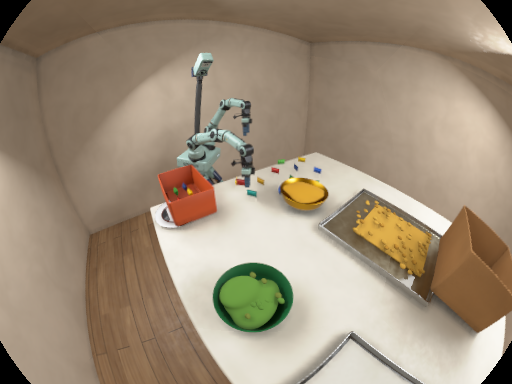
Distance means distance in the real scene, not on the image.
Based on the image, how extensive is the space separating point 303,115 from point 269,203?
2.677m

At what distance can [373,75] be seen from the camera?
182.9 cm

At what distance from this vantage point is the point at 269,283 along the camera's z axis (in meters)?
0.558

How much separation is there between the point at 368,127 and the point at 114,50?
3510 mm

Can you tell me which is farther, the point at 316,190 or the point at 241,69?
the point at 241,69

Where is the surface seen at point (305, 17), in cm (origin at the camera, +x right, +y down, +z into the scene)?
(58.3, -205.6, 132.2)

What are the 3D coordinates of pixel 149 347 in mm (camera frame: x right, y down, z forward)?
(-792, 1157, 793)

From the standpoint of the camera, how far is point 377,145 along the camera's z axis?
2249mm

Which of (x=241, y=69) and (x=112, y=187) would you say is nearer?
(x=112, y=187)

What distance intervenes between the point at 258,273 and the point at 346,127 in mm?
2847

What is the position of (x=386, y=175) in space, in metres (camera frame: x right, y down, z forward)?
(2.046, -0.259, 2.271)

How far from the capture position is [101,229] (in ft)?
5.803

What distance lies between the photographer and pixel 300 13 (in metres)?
1.233

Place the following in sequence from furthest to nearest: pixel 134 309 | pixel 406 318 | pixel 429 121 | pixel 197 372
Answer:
1. pixel 429 121
2. pixel 134 309
3. pixel 197 372
4. pixel 406 318

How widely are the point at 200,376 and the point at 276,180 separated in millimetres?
1549

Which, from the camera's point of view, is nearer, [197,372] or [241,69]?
[197,372]

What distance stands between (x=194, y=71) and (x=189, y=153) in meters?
0.691

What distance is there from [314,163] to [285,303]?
1336mm

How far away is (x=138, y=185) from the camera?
1929mm

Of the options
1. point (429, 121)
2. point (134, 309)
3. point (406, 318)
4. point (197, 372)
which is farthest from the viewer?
point (429, 121)

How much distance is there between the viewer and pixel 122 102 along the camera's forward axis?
1.387m

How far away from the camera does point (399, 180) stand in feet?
6.886

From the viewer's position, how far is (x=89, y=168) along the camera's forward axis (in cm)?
142.2
